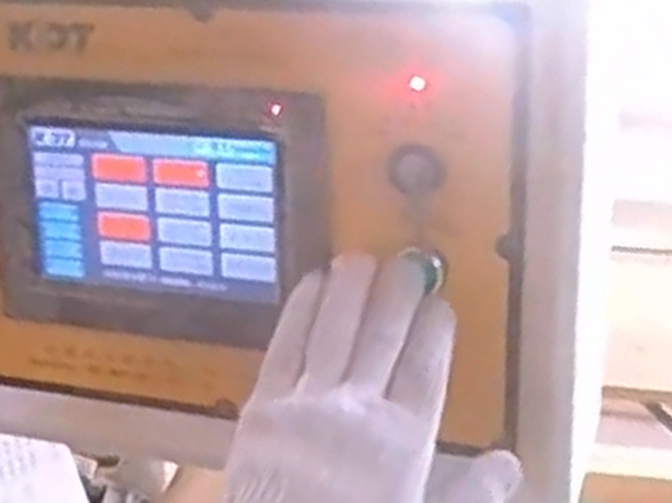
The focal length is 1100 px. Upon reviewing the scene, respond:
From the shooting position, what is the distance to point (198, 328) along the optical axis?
2.116 feet

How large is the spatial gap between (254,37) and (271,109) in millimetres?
42

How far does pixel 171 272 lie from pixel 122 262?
30 mm

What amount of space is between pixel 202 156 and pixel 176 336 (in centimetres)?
11.4

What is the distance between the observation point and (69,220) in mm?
649

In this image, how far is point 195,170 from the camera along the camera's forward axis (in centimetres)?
60.7

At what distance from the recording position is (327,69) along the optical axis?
0.575 m

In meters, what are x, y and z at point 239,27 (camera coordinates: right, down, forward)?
(-0.052, -0.119, 0.582)

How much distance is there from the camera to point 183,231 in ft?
2.043

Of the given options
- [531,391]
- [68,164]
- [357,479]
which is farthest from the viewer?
[68,164]

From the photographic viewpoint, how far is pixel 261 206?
1.974 feet

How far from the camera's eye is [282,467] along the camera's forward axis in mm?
486

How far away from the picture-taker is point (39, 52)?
24.51 inches

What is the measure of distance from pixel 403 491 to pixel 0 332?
0.313 m

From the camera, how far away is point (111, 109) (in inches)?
24.43

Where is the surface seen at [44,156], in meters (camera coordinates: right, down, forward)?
(-0.168, -0.055, 0.636)

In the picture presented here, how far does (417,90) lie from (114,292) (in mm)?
222

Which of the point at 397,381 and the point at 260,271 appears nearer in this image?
the point at 397,381

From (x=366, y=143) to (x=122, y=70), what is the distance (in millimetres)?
147

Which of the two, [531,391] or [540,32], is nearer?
[540,32]

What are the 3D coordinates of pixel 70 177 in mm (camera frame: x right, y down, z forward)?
(-154, -43, 641)

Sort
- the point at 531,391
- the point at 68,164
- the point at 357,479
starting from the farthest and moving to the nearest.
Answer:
1. the point at 68,164
2. the point at 531,391
3. the point at 357,479

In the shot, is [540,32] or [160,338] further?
[160,338]
